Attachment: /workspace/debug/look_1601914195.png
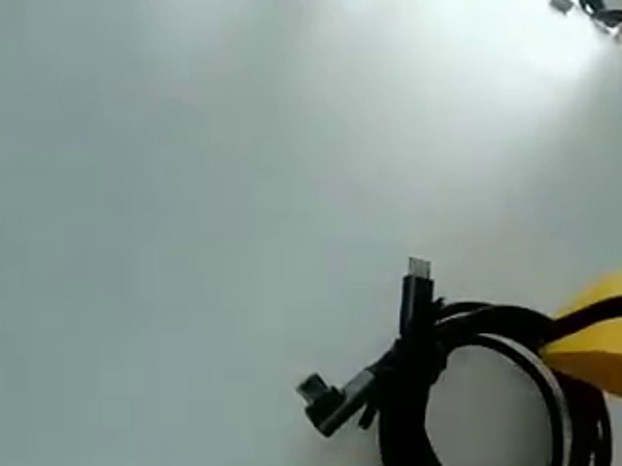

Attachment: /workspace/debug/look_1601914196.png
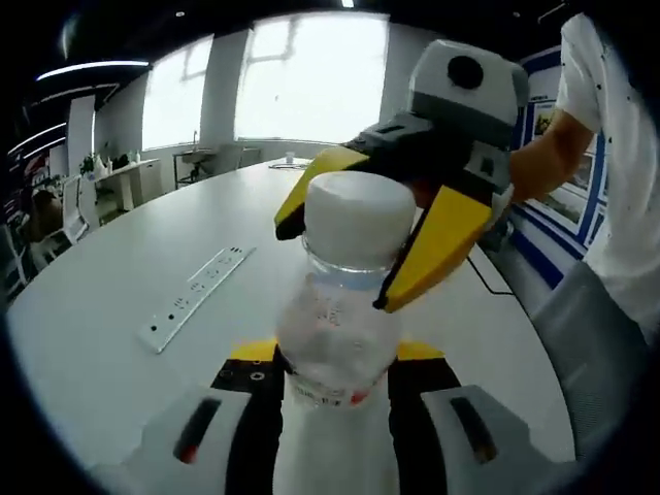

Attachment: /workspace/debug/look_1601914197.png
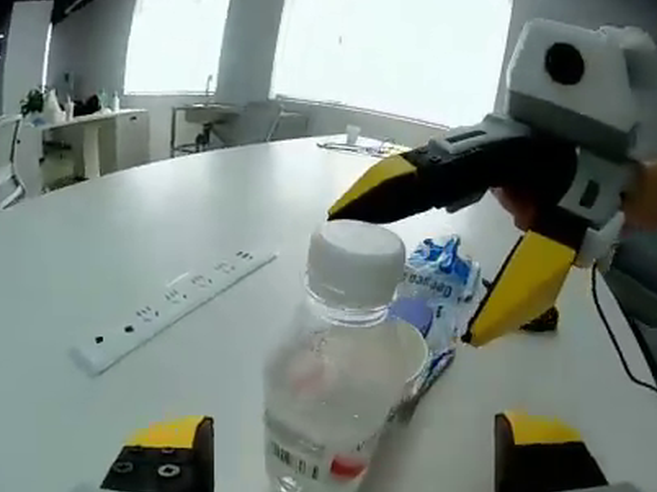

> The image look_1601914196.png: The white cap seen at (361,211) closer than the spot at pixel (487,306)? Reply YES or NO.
YES.
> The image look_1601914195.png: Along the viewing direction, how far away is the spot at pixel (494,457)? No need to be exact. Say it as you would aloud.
One hundred thirty-two millimetres.
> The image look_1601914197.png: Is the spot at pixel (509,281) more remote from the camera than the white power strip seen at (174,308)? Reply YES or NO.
NO.
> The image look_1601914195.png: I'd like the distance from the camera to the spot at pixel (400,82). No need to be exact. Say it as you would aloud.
Two hundred seventy-three millimetres.
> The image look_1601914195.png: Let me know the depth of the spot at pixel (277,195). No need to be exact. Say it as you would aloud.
One hundred eighty-six millimetres.
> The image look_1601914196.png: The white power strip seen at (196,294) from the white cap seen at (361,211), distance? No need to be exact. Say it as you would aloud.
Three hundred twenty-one millimetres.
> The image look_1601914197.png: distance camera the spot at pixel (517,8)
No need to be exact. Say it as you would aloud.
One thousand six hundred thirty-six millimetres.
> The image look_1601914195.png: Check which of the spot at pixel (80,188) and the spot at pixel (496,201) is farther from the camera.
The spot at pixel (496,201).
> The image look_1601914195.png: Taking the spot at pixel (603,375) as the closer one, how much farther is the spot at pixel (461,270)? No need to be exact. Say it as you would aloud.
Seventy-eight millimetres.
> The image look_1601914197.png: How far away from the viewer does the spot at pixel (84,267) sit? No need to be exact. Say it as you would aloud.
Three hundred seventy-two millimetres.
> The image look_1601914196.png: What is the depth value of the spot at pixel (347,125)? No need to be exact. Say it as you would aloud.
Two thousand one hundred fifty-four millimetres.
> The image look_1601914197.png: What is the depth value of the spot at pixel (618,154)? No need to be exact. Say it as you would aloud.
One hundred twenty-five millimetres.
